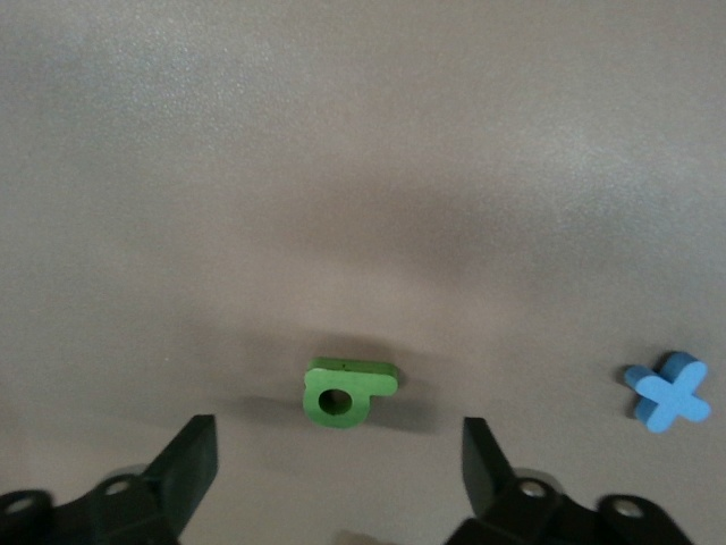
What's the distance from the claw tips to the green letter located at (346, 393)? About 0.8 inches
